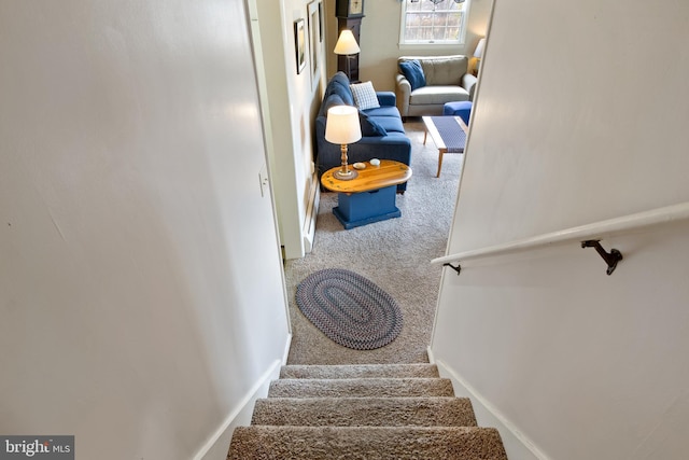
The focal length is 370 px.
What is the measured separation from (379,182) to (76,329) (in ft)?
10.2

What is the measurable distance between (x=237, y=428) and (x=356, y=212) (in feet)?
8.47

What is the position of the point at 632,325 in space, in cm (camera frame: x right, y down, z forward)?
(56, 18, 71)

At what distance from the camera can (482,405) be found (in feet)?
4.76

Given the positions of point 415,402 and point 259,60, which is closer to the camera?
point 415,402

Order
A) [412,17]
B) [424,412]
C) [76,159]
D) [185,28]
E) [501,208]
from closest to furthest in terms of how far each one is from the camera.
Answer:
1. [76,159]
2. [185,28]
3. [501,208]
4. [424,412]
5. [412,17]

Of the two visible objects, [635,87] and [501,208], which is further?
[501,208]

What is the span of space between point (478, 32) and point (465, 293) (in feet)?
20.4

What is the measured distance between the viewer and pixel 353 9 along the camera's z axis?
570cm

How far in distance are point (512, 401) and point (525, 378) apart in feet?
0.46

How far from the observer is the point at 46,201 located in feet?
1.70

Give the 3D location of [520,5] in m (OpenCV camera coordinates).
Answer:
(0.51, -0.65, 1.08)

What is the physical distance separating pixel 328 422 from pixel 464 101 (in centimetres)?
556

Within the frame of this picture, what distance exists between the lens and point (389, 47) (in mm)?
6465

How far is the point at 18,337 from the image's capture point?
485 mm

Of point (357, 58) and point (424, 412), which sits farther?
point (357, 58)

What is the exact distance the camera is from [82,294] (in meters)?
0.60

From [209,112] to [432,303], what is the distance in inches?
88.9

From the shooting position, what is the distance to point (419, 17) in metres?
6.34

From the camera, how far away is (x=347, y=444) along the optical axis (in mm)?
1264

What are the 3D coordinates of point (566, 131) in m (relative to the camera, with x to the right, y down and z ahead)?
(0.52, -0.23, 0.87)

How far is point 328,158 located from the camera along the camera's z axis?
4.09 metres

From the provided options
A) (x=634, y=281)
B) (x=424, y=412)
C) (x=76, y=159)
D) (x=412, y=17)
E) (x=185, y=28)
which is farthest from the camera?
(x=412, y=17)
